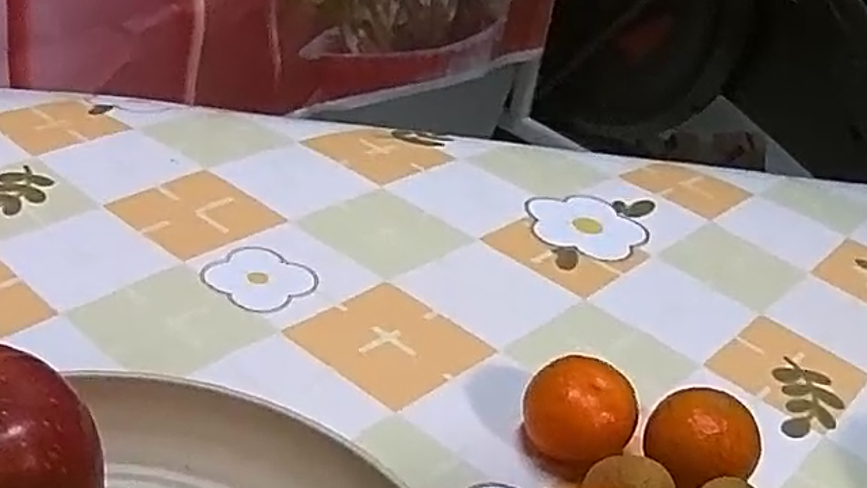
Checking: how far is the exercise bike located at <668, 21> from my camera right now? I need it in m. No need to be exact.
I'd say 1.37 m.
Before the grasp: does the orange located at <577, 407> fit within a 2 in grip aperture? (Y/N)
Y.
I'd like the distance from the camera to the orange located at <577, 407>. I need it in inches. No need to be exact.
I'd estimate 12 in.
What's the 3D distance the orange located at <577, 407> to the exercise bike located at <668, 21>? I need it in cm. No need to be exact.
About 119 cm apart.
